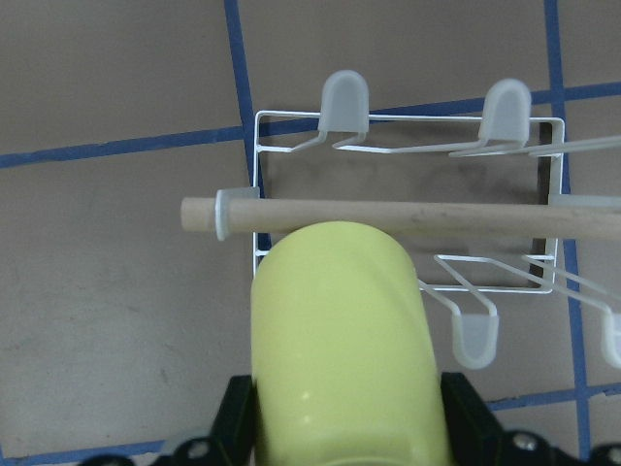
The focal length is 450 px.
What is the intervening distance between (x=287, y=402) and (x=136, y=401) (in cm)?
27.4

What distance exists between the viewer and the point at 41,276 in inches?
13.69

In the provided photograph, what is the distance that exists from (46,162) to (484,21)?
344 millimetres

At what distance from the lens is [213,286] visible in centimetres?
35.2

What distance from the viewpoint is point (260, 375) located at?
0.15 meters

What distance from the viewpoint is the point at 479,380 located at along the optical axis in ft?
1.20

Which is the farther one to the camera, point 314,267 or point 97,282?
point 97,282

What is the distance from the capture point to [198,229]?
0.564 feet

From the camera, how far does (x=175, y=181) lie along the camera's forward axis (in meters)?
0.34

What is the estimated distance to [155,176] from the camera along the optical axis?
341mm

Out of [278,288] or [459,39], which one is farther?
[459,39]

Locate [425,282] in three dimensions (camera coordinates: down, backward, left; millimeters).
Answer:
(37, -356, -90)

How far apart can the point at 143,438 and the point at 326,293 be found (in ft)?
0.95

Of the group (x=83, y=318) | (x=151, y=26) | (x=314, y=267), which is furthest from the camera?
(x=83, y=318)

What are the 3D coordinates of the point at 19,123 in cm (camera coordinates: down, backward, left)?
(-8.3, -33.5, 21.8)

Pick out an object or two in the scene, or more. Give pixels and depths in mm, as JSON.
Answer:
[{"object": "wooden peg", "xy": [388, 215], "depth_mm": 173}]

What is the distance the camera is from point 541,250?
355mm

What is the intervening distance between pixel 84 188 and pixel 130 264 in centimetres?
6.6
